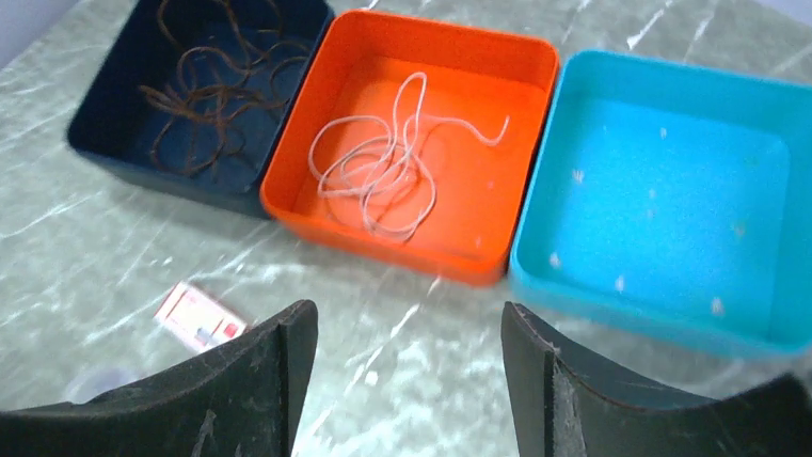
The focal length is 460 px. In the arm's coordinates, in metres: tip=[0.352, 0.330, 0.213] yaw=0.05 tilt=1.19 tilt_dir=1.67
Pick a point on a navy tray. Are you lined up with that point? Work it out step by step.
Navy tray: pixel (117, 123)
Going straight down, the gripper lands at: (452, 365)
Offset right in the picture ≈ -0.297 m
Offset up in the picture ≈ 0.209 m
Picture right, in the arm's axes = (cos(yaw), sin(yaw)) = (cos(0.05), sin(0.05)) = (0.999, 0.050)
Picture up, in the arm's axes = (-sin(yaw), cos(yaw)) = (-0.050, 0.999)
Move = offset right × picture right + offset up × picture up = -0.297 × (0.999, 0.050) + 0.209 × (-0.050, 0.999) = (-0.307, 0.194) m
Target = tip + move = (0.352, 0.330) + (-0.307, 0.194) = (0.045, 0.524) m
Length of the move = √((-0.307)² + 0.194²) = 0.363 m
Lined up (within 0.02 m)? 0.363 ≥ 0.02, so no
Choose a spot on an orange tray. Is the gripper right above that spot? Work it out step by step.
Orange tray: pixel (492, 69)
Going straight down, the gripper lands at: (452, 365)
Offset right in the picture ≈ 0.038 m
Offset up in the picture ≈ 0.242 m
Picture right, in the arm's axes = (cos(yaw), sin(yaw)) = (cos(0.05), sin(0.05)) = (0.999, 0.050)
Picture up, in the arm's axes = (-sin(yaw), cos(yaw)) = (-0.050, 0.999)
Move = offset right × picture right + offset up × picture up = 0.038 × (0.999, 0.050) + 0.242 × (-0.050, 0.999) = (0.026, 0.244) m
Target = tip + move = (0.352, 0.330) + (0.026, 0.244) = (0.378, 0.574) m
Length of the move = √(0.026² + 0.244²) = 0.245 m
Lined up (within 0.02 m)? 0.245 ≥ 0.02, so no
